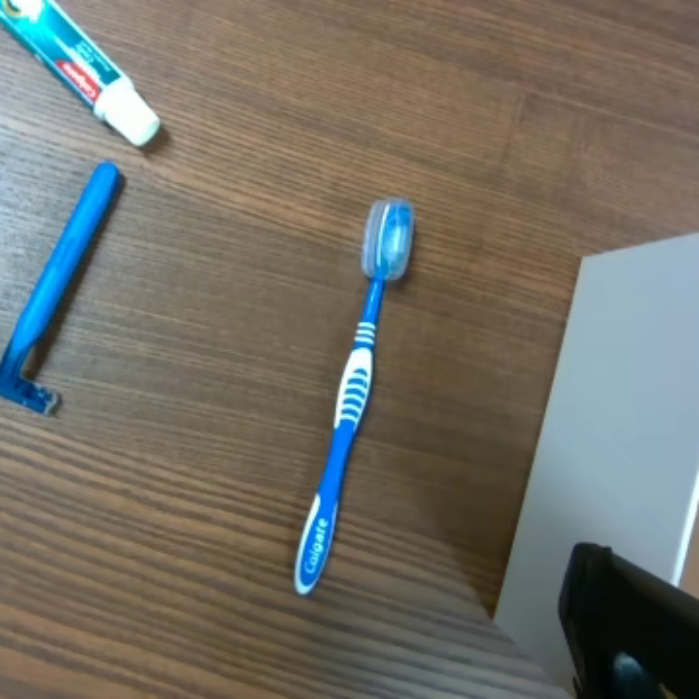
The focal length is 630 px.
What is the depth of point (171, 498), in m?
0.290
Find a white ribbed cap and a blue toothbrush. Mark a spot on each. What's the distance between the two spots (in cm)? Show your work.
White ribbed cap: at (121, 107), depth ≈ 26.8 cm
Blue toothbrush: at (389, 224), depth ≈ 27.7 cm
Gap in the image plane ≈ 12.5 cm
Depth gap = 27.7 − 26.8 = 0.9 cm
Distance = √(gap in the image plane² + depth gap²) = √(12.5² + 0.9²) = 12.5 cm
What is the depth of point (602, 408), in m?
0.261
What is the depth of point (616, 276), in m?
0.275
